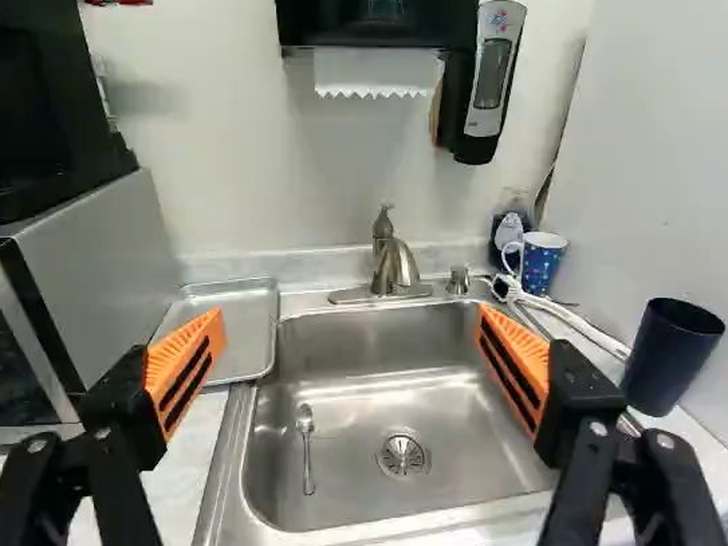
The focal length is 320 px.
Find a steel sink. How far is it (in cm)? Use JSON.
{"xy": [368, 444], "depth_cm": 67.0}
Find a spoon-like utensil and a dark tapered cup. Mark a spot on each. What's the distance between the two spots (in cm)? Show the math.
Spoon-like utensil: at (307, 447), depth ≈ 65.5 cm
Dark tapered cup: at (672, 356), depth ≈ 43.6 cm
Offset across the image ≈ 59.7 cm
Depth offset = 65.5 - 43.6 = 21.9 cm
Straight-line distance = √(offset across the image² + depth offset²) = √(59.7² + 21.9²) = 63.6 cm
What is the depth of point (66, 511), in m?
0.101
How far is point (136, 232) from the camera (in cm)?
58.2
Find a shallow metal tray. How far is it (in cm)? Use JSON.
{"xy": [233, 313], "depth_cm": 72.3}
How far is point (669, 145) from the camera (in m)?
0.499
